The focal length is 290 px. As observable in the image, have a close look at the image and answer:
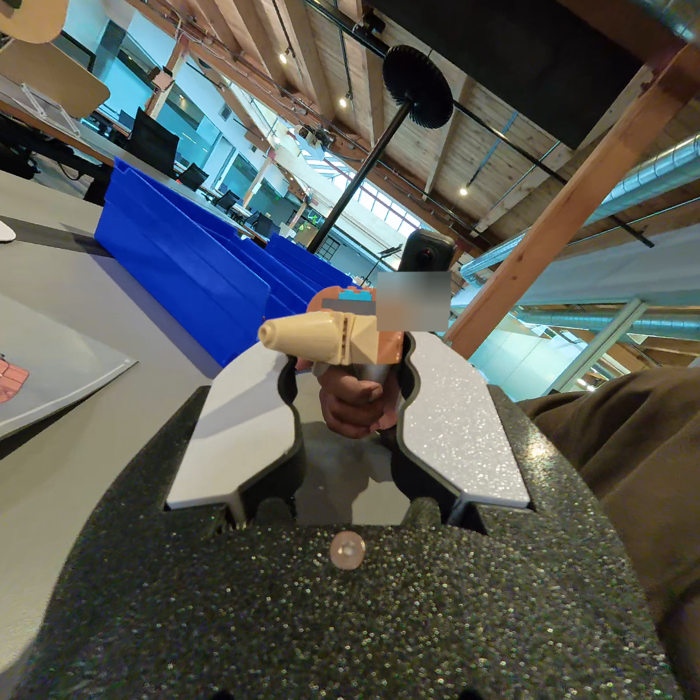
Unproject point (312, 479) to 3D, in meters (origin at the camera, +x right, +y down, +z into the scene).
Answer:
(-0.032, 0.110, 0.248)

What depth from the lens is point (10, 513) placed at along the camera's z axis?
0.377ft

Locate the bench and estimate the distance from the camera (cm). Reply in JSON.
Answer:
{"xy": [57, 299], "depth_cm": 23.5}

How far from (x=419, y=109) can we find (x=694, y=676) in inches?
74.92

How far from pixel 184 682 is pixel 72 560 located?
32mm

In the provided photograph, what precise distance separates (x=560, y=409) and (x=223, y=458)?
1.354ft

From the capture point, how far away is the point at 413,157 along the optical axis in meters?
4.92

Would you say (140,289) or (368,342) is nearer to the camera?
(368,342)

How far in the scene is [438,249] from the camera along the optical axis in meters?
0.26

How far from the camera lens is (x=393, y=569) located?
0.156ft

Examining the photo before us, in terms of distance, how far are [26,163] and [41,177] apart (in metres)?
1.50

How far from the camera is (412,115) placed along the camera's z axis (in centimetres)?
152.0

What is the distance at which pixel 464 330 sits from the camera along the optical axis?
68.27 inches

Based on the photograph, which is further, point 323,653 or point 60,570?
point 60,570

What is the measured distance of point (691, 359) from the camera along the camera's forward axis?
3.48 meters

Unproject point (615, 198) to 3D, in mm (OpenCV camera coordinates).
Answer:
(1942, -1106, 2150)

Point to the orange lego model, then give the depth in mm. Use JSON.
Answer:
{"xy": [341, 333], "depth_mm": 94}

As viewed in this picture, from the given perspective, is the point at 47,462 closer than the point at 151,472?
No

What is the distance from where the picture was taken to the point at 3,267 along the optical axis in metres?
0.23
